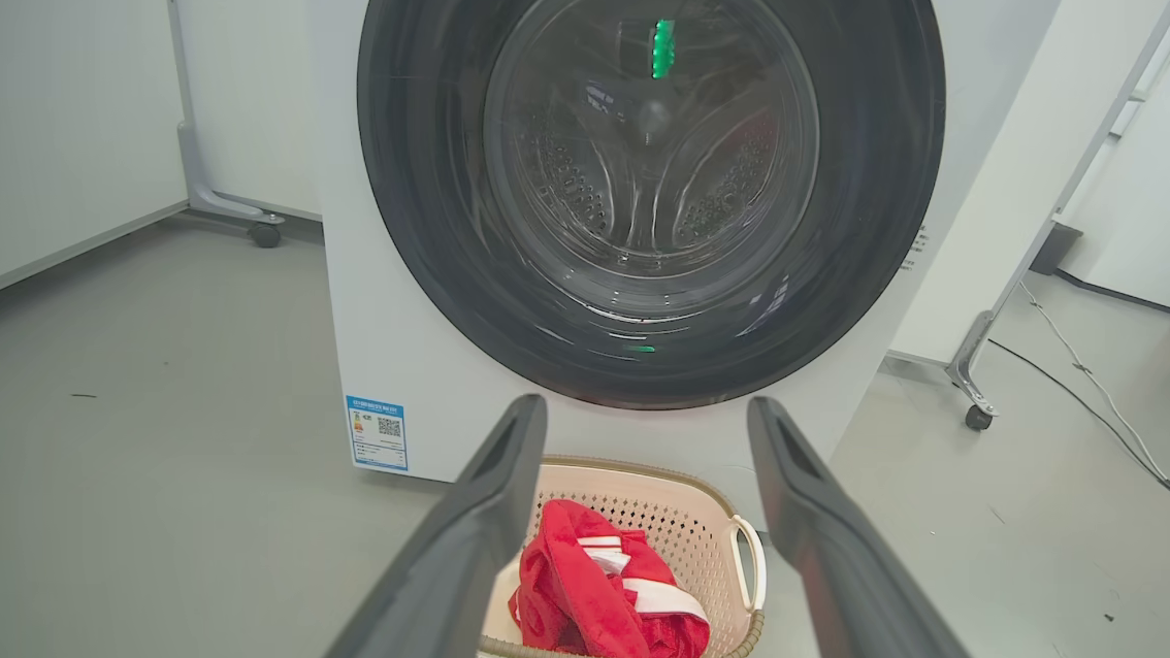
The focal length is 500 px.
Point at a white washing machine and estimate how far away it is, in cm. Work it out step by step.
Position in the image: (652, 153)
Endpoints: (326, 245), (938, 245)
Apparent size = 938 − 326 = 612 px
Actual size ≈ 59.8 cm
Distance from the camera = focal length × actual size / apparent size = 500 × 59.8 / 612 = 48.9 cm
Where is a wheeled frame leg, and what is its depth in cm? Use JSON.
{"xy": [982, 413], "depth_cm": 115.3}
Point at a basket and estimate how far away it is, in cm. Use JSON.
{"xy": [657, 500], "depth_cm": 59.9}
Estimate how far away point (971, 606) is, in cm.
71.8
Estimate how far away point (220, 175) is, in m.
1.054
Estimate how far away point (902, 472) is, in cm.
96.4
